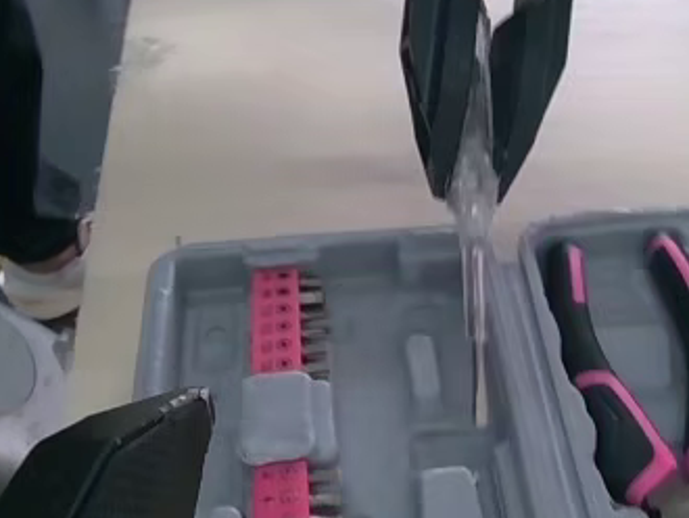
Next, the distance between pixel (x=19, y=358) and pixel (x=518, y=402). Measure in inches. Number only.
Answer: 10
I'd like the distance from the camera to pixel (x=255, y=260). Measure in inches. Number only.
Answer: 12
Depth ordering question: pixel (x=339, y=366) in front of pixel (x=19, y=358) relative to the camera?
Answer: yes
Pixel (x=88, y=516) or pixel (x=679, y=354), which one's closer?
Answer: pixel (x=88, y=516)
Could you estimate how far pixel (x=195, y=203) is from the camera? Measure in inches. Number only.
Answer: 13
